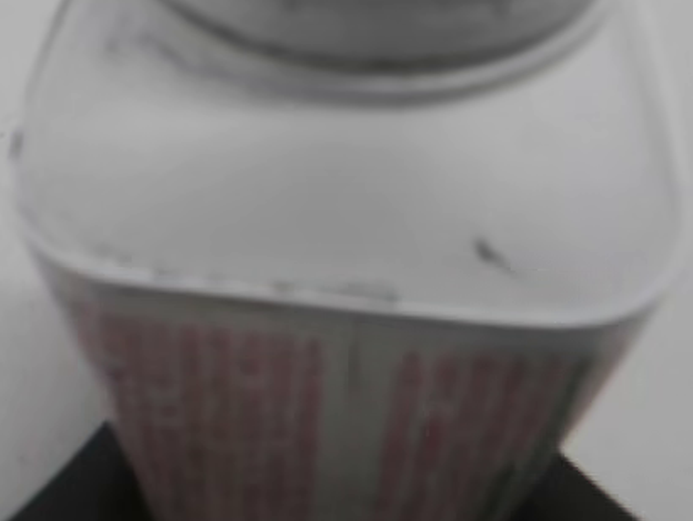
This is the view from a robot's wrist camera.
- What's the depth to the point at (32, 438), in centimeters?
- The depth is 13.2 centimeters.
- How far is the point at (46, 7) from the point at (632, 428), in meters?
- Somewhere around 0.152 meters.
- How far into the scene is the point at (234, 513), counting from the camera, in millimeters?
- Its depth is about 88 millimeters.
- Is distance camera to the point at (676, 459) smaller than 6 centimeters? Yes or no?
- No.
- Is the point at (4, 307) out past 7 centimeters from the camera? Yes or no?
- Yes.
